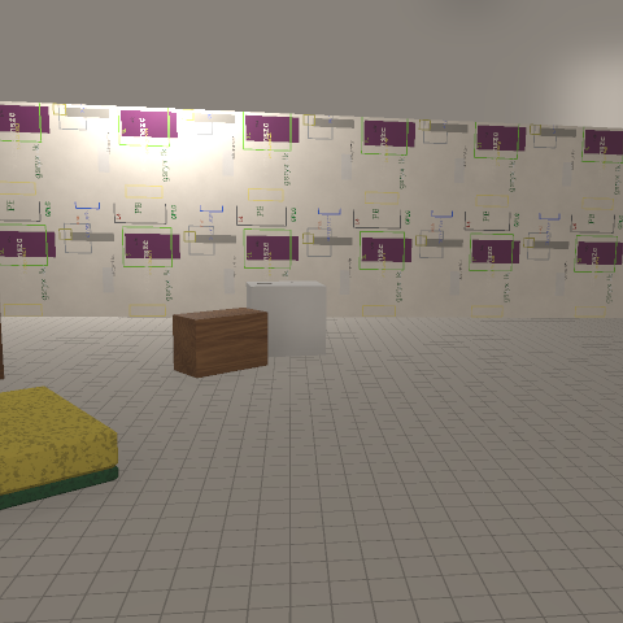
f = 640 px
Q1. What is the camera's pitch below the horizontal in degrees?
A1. 8

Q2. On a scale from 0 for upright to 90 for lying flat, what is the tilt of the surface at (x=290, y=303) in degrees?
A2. 0

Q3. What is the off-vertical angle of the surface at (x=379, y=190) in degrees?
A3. 0

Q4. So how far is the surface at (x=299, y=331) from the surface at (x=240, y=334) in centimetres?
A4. 7.2

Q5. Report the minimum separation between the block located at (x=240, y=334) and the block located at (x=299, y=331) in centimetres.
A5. 0.6

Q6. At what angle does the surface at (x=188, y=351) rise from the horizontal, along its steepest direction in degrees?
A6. 90

